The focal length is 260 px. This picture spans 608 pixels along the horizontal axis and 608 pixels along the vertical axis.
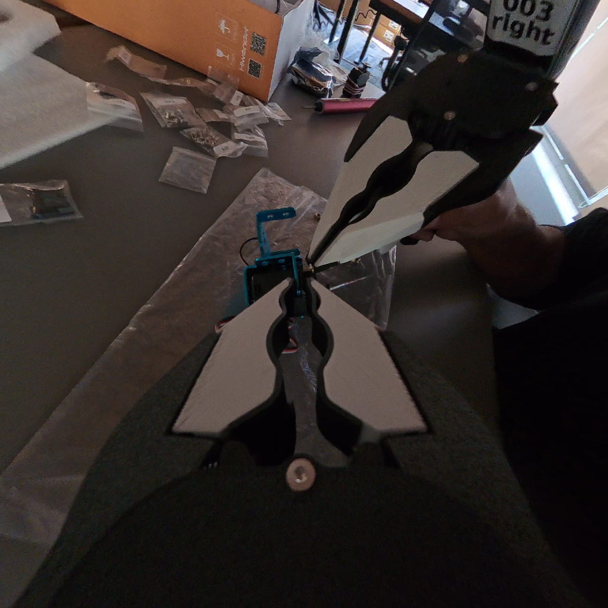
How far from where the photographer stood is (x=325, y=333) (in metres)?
0.097

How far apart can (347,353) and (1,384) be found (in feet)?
0.564

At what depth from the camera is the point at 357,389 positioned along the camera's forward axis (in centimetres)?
7.3

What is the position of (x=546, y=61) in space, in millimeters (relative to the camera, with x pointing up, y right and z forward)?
(127, 128, 139)

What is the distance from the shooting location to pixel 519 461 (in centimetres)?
20.0

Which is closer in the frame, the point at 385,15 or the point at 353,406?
the point at 353,406

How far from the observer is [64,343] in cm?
14.8

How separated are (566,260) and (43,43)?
0.586m

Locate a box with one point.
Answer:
(181, 30)

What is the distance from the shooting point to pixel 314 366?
0.190 meters

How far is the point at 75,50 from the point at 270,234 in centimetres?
30.7

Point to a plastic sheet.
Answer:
(181, 317)

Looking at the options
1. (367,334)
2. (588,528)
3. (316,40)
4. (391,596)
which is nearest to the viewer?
(391,596)

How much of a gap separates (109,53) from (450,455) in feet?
1.566

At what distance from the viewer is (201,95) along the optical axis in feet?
1.069

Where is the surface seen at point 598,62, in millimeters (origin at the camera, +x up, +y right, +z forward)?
(2277, 2797, 2482)

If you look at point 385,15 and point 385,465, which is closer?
point 385,465

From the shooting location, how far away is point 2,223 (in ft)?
0.548

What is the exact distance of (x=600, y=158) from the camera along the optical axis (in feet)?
6.623

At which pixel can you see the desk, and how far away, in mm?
[77, 263], 173 mm
